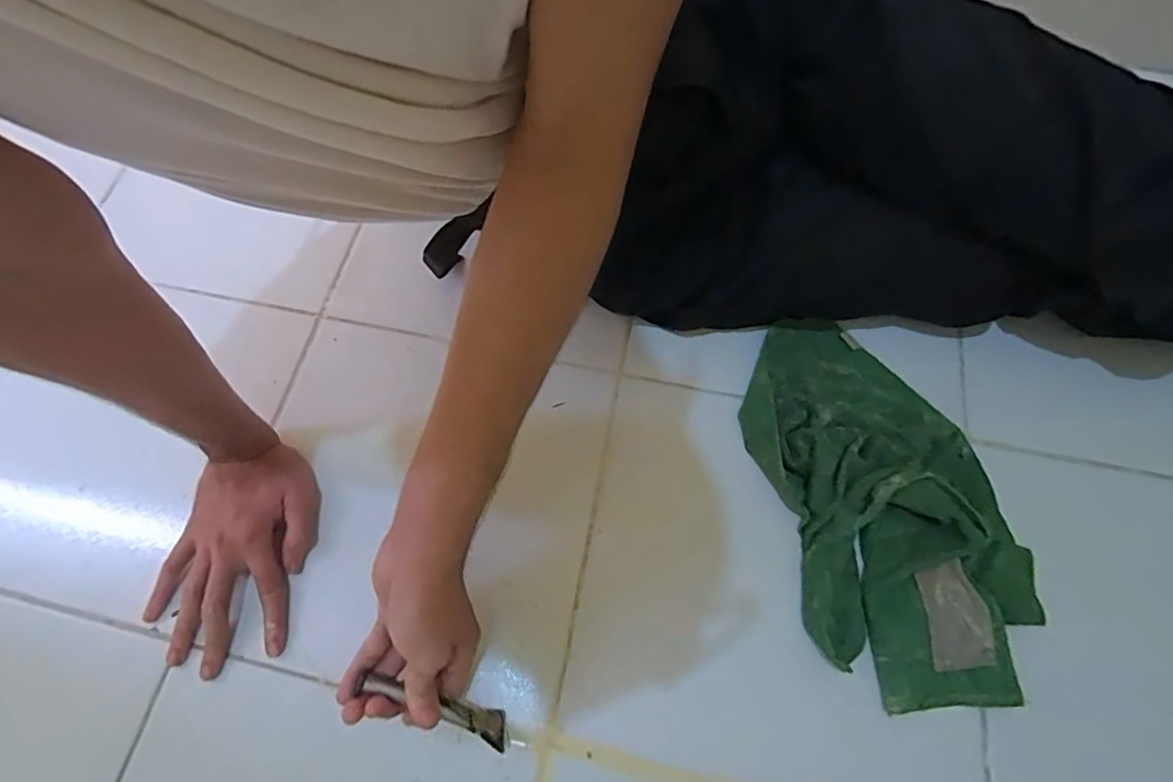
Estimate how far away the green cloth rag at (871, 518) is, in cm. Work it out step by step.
Opposite edges: (832, 325), (956, 707)
Physical size ~ 31.8 cm
Size in the image = sqrt((956 - 832)**2 + (707 - 325)**2) = 402 px
Focal length ~ 580 px
Depth = focal length * physical size / size in the image = 580 * 31.8 / 402 = 45.9 cm
